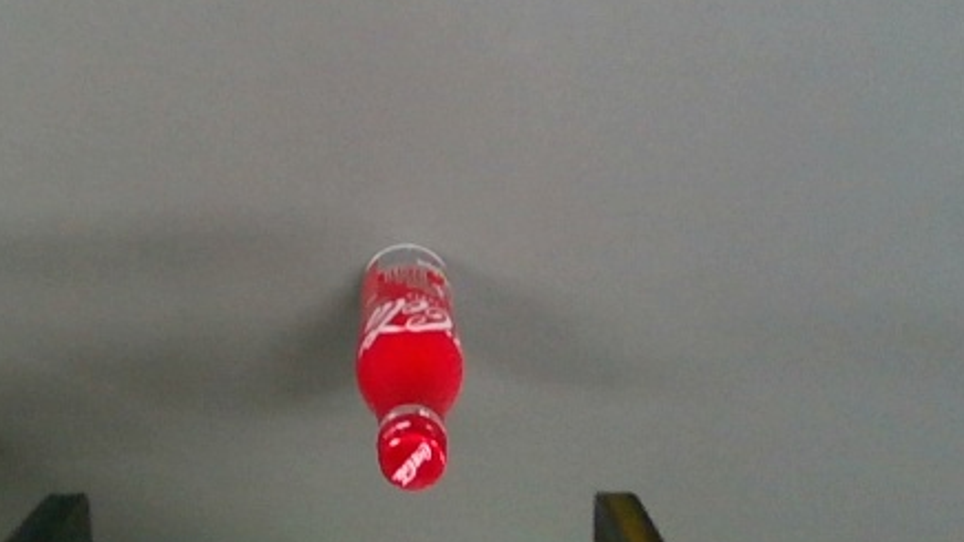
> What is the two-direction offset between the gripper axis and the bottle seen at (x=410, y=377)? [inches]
right: 0.7in, down: 1.6in
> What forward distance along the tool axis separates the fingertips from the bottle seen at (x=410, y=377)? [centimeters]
20.4cm
